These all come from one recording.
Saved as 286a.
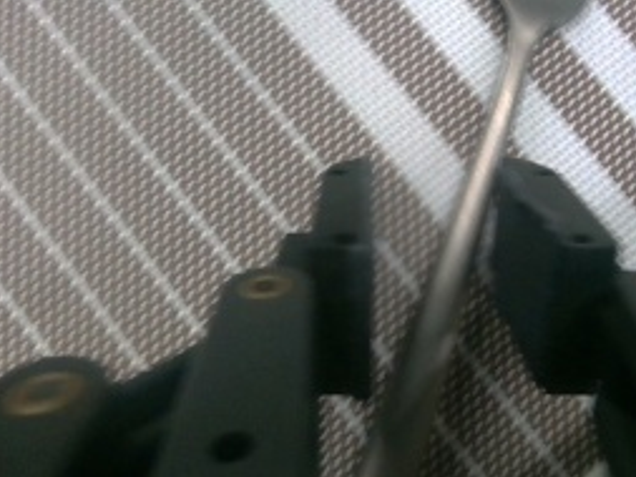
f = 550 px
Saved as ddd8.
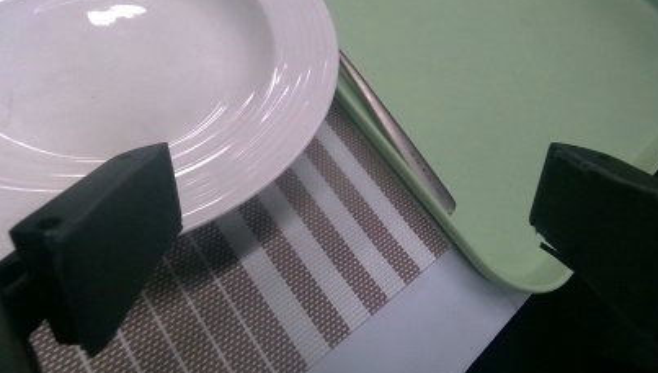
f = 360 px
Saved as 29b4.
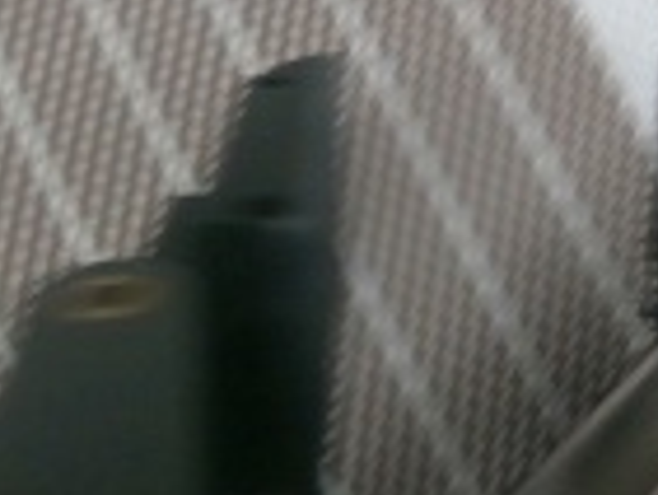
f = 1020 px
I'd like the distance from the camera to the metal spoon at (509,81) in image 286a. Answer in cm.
10.9
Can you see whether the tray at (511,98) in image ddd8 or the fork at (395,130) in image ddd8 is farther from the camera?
tray
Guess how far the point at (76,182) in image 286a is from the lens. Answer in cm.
11.8
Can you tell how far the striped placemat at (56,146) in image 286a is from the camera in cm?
11.9
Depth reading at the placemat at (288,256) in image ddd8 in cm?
15.8
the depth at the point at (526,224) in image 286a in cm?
8.2
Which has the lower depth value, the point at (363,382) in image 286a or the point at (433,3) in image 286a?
point at (363,382) in image 286a
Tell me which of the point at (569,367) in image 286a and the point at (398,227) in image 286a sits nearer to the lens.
point at (569,367) in image 286a
